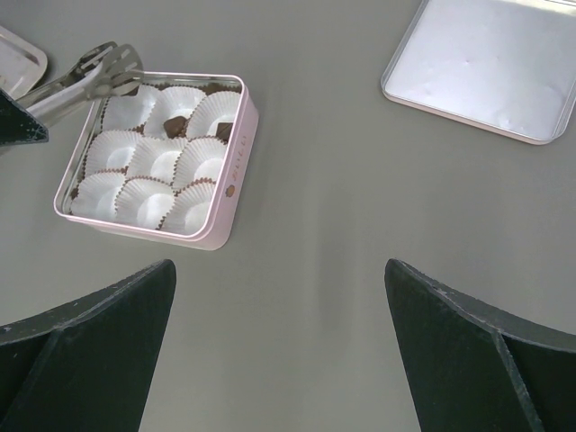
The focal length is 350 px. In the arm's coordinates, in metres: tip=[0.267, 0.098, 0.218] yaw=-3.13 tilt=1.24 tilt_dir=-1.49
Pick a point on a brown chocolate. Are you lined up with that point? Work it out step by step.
Brown chocolate: at (173, 125)
Going straight down, the gripper lands at: (325, 313)
Gap right in the image ≈ -0.170 m
Gap up in the image ≈ 0.215 m
Image right, in the arm's axes = (cos(yaw), sin(yaw)) = (cos(-3.13), sin(-3.13)) = (-1.000, -0.012)
Image up, in the arm's axes = (-sin(yaw), cos(yaw)) = (0.012, -1.000)
Move = gap right · image right + gap up · image up = -0.170 · (-1.000, -0.012) + 0.215 · (0.012, -1.000) = (0.173, -0.213) m
Target = tip + move = (0.267, 0.098) + (0.173, -0.213) = (0.440, -0.115) m
Length of the move = √(0.173² + (-0.213)²) = 0.274 m
Lined up (within 0.02 m)? 0.274 ≥ 0.02, so no
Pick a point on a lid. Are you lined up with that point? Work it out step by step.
Lid: at (489, 65)
Going straight down, the gripper lands at: (325, 313)
Gap right in the image ≈ 0.187 m
Gap up in the image ≈ 0.253 m
Image right, in the arm's axes = (cos(yaw), sin(yaw)) = (cos(-3.13), sin(-3.13)) = (-1.000, -0.012)
Image up, in the arm's axes = (-sin(yaw), cos(yaw)) = (0.012, -1.000)
Move = gap right · image right + gap up · image up = 0.187 · (-1.000, -0.012) + 0.253 · (0.012, -1.000) = (-0.184, -0.255) m
Target = tip + move = (0.267, 0.098) + (-0.184, -0.255) = (0.083, -0.157) m
Length of the move = √((-0.184)² + (-0.255)²) = 0.314 m
Lined up (within 0.02 m)? 0.314 ≥ 0.02, so no
